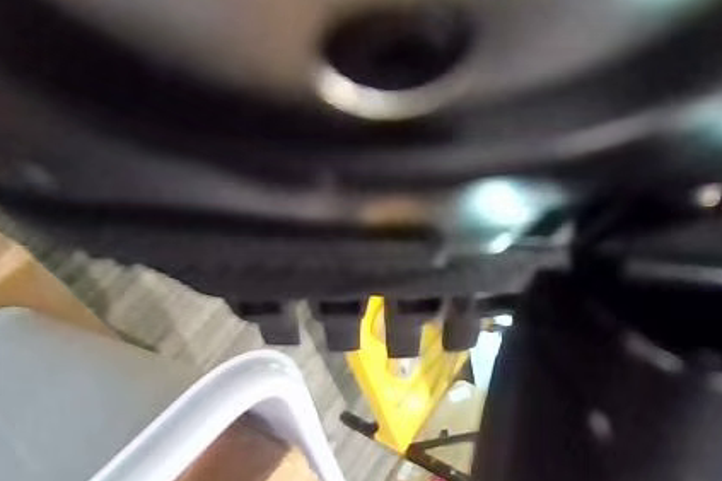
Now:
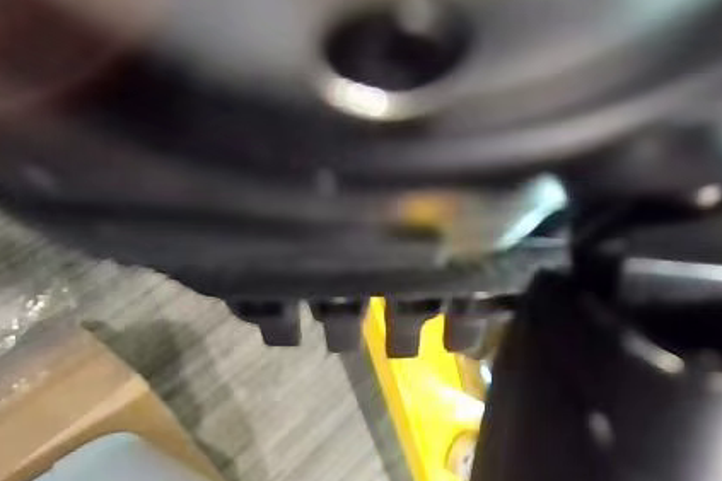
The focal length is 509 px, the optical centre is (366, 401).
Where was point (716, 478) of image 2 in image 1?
moved
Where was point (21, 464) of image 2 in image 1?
out of view
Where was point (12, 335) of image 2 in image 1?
out of view
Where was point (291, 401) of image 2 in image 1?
hidden
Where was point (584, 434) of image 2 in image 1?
on the gripper
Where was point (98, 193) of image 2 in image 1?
on the gripper
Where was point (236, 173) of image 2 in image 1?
on the gripper
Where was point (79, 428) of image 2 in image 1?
out of view
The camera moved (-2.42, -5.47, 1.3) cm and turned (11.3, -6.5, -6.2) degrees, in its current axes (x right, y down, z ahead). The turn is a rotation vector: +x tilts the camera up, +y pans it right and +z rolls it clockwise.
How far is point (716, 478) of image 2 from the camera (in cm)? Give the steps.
In image 1: it moved, so can't triangulate
Depth by eye ≈ 4.2 cm
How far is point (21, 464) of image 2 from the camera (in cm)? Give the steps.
In image 1: out of view, so can't triangulate
Depth by eye ≈ 47.7 cm
